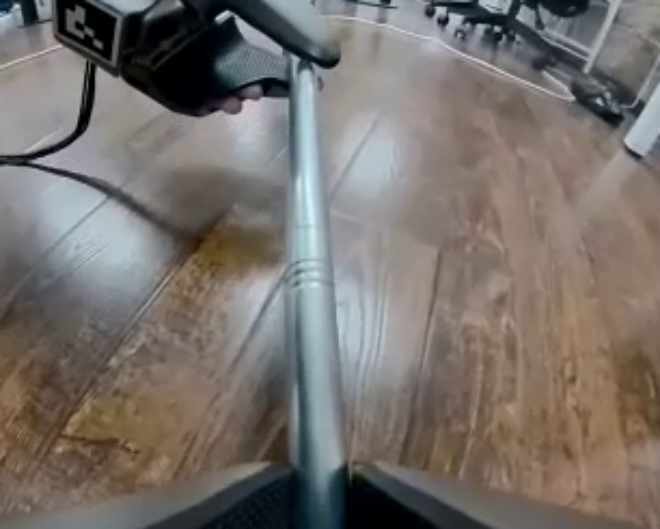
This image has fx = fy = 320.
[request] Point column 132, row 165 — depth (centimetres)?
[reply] Depth: 26.7 centimetres.
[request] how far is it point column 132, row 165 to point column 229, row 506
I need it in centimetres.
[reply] Just about 29.7 centimetres.
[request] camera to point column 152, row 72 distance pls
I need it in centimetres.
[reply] It's roughly 18.7 centimetres from the lens.
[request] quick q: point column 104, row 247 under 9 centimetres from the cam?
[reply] no
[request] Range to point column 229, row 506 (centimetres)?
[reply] About 6.7 centimetres from the camera.
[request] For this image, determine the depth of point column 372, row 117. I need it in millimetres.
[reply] The depth is 401 millimetres.
